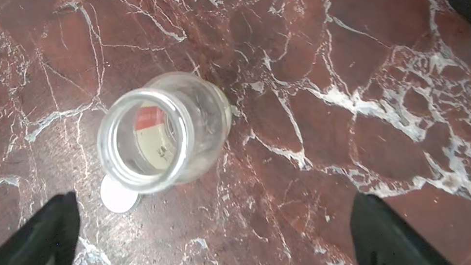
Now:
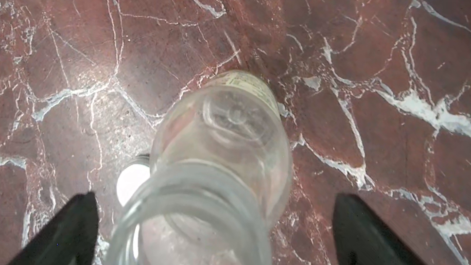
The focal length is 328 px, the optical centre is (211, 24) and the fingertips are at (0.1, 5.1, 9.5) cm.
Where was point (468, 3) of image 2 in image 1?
[366, 16]
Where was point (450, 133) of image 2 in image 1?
[365, 116]
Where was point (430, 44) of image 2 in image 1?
[343, 48]
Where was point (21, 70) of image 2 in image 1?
[16, 99]
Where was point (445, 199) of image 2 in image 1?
[367, 170]
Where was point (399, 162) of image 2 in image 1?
[329, 143]
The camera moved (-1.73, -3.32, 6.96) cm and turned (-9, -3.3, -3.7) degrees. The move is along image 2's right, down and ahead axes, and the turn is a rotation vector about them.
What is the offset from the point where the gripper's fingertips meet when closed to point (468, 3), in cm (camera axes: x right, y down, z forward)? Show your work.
In image 1: (366, 16)
Lens distortion: small
Without the rotation = (366, 16) rotated by (9, 3.3, 3.7) degrees = (394, -26)
Parallax in x = 394 - 468 = -74 px
Pixels from centre = 394 - 211 = 183 px
Depth = (focal length * move right - pixels from centre * move ahead) / parallax = (328 * (-1.73) - 183 * 6.96) / (-74) = (-567.44 - 1273.68) / (-74) = -1841.12 / (-74) = 24.9 cm
Right of the camera = (x - centre x) * depth / focal length = (468 - 211) * 24.9 / 328 = 19.5 cm
Down from the camera = (y - centre y) * depth / focal length = (3 - 24) * 24.9 / 328 = -1.6 cm
From the fingertips = (right, down, depth) - fingertips = (19.5, -1.6, 24.9) - (0.1, 5.1, 9.5) = (19.4, -6.7, 15.4) cm
Would closing now pinch that exact spot? no
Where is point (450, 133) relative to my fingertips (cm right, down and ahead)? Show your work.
In image 1: (365, 116)
Lens distortion: small
Without the rotation = (365, 116) rotated by (9, 3.3, 3.7) degrees = (378, 74)
Parallax in x = 378 - 450 = -72 px
Pixels from centre = 378 - 211 = 167 px
Depth = (focal length * move right - pixels from centre * move ahead) / parallax = (328 * (-1.73) - 167 * 6.96) / (-72) = (-567.44 - 1162.32) / (-72) = -1729.76 / (-72) = 24.0 cm
Right of the camera ≈ 17.5 cm
Down from the camera ≈ 7.4 cm
From the fingertips = (right, down, depth) - fingertips = (17.5, 7.4, 24.0) - (0.1, 5.1, 9.5) = (17.4, 2.3, 14.5) cm
Would closing now pinch that exact spot? no
